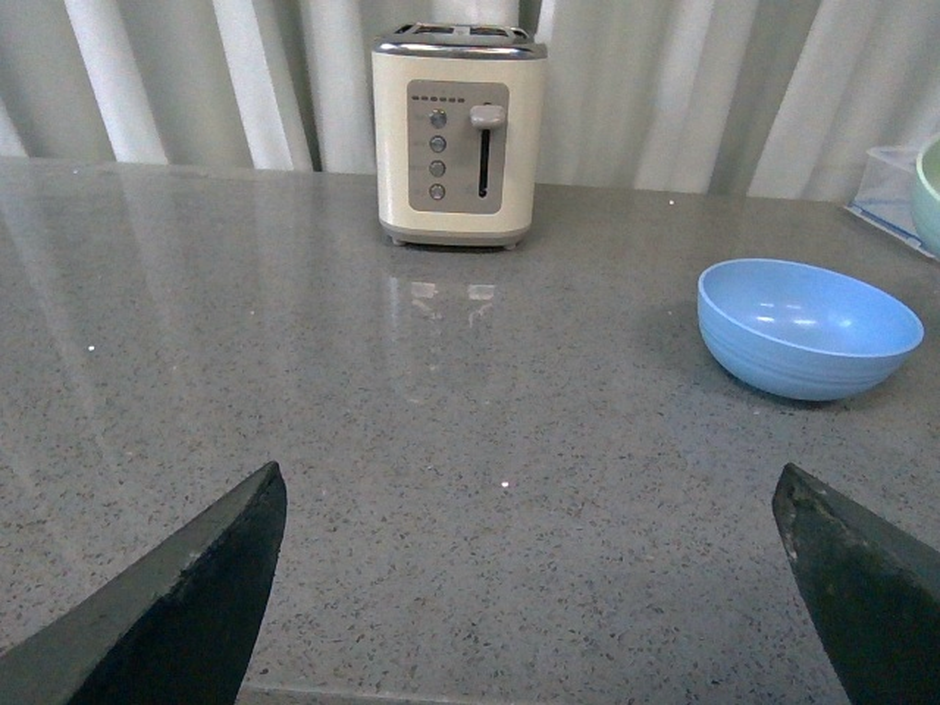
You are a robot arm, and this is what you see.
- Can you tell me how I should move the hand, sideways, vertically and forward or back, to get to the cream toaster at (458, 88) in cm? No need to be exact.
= left 2 / up 2 / forward 44
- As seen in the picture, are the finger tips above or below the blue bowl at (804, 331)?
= below
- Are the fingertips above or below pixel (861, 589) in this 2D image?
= above
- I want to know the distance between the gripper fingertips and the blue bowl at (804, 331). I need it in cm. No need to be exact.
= 40
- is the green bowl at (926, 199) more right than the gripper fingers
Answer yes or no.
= yes
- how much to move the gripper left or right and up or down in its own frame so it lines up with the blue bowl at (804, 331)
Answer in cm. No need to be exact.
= right 23 / down 12
